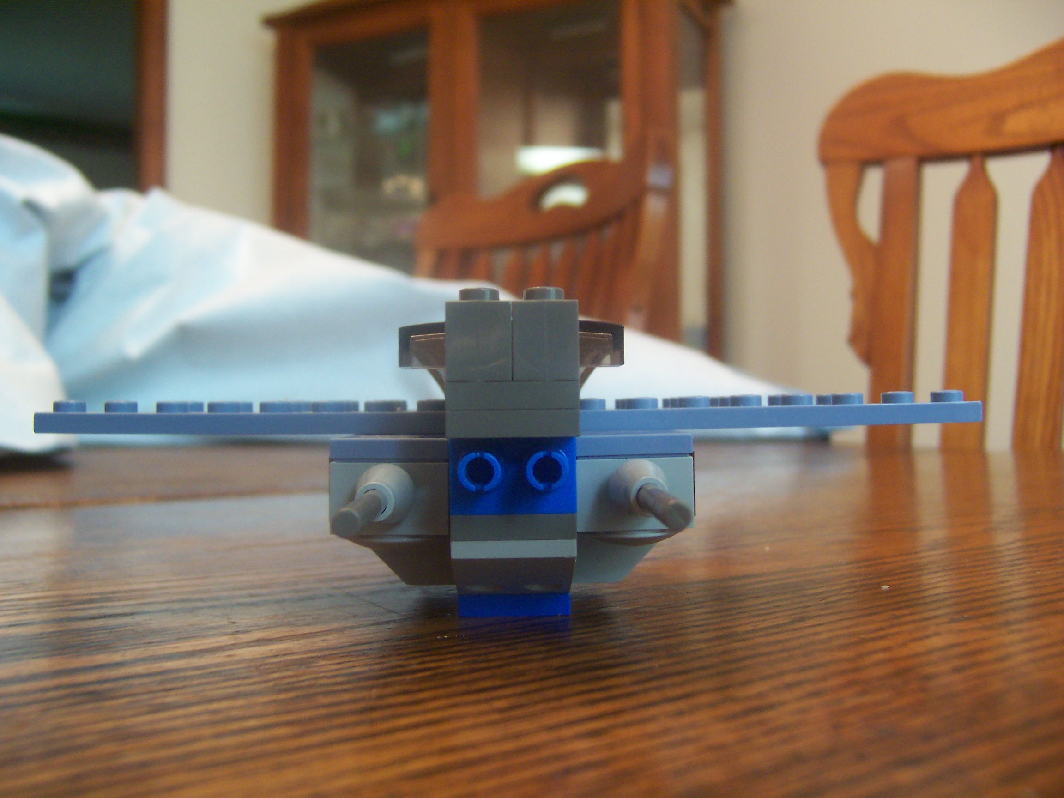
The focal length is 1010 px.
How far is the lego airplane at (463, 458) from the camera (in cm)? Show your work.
Edges: (35, 417), (980, 411)
Physical size ≈ 14.8 cm
Size in the image = √((980 - 35)² + (417 - 411)²) = 945 px
Distance = focal length × physical size / size in the image = 1010 × 14.8 / 945 = 15.8 cm
